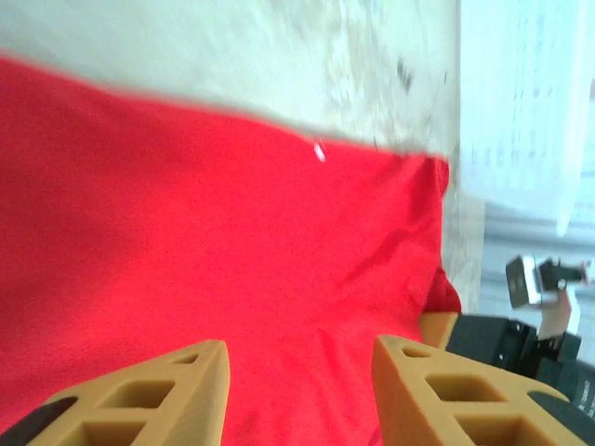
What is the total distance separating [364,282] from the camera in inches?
9.85

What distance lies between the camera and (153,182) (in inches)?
5.06

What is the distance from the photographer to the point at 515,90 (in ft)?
1.088

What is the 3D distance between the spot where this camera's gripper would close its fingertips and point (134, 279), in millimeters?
69

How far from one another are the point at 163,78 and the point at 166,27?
0.062 feet

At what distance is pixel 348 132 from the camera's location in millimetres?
233

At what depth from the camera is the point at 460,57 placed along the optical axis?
0.379 metres

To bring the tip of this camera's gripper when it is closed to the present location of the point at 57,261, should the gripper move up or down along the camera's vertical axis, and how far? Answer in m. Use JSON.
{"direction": "up", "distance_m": 0.022}

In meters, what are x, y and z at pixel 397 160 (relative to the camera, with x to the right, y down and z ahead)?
(0.080, -0.046, 0.278)

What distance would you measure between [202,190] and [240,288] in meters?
0.050

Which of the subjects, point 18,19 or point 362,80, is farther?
point 362,80

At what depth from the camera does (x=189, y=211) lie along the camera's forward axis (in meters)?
0.142

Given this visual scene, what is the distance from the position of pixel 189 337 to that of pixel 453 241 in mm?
365

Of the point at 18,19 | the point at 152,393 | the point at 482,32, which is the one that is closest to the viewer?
the point at 152,393

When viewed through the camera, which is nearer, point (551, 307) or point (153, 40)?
point (153, 40)

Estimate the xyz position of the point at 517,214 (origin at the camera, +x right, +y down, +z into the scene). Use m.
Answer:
(0.362, -0.010, 0.581)

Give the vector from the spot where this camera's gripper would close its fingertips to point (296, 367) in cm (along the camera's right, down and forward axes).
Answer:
(0.1, 4.8, 11.0)

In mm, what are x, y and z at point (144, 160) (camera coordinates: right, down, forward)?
(-52, -21, 126)

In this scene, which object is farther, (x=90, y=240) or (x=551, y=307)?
(x=551, y=307)

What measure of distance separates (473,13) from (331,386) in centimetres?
37.0

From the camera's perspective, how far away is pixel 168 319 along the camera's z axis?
0.141m

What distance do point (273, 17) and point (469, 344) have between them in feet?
0.839

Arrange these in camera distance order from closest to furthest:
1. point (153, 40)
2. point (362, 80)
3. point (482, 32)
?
point (153, 40) → point (362, 80) → point (482, 32)

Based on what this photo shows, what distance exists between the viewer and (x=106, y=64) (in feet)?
0.385

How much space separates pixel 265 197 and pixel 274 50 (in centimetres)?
7.2

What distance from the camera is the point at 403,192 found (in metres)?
0.285

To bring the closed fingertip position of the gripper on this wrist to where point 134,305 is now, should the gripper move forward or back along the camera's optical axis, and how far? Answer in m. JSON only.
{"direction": "forward", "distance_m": 0.036}
